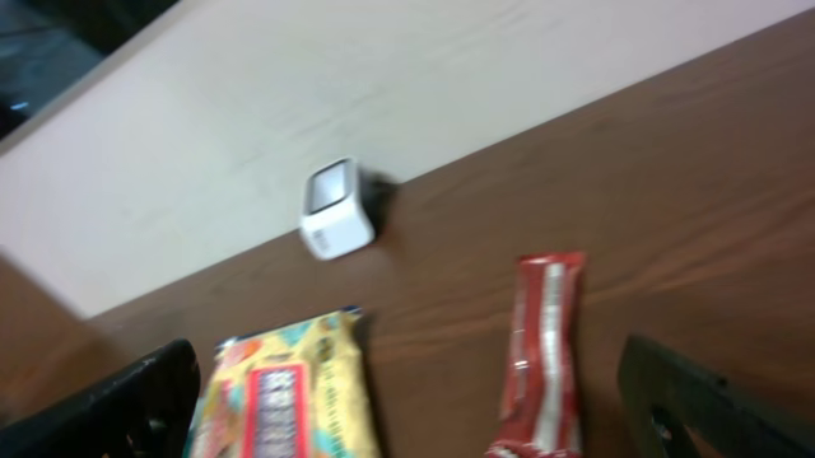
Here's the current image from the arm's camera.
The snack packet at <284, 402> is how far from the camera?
30.1 centimetres.
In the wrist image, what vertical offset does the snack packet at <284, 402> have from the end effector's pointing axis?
17.1 centimetres down in the wrist view.
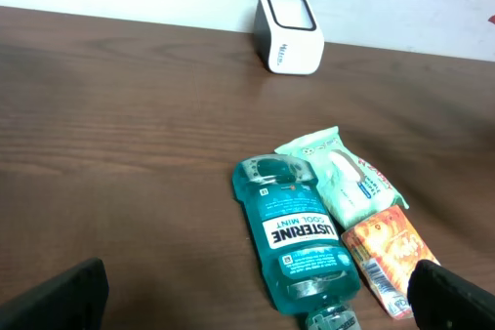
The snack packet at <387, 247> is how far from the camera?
23.7 centimetres.
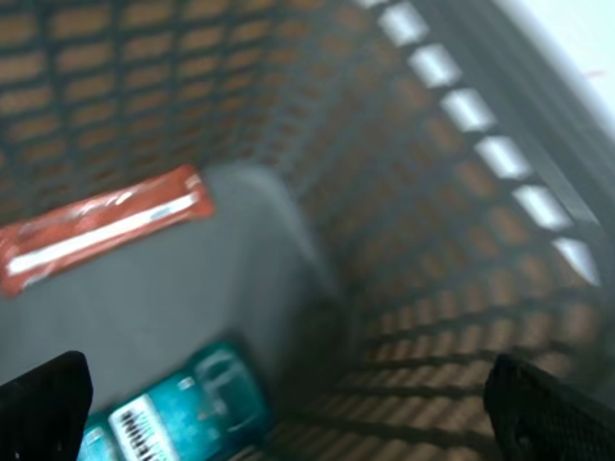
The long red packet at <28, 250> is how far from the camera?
31.3 centimetres.
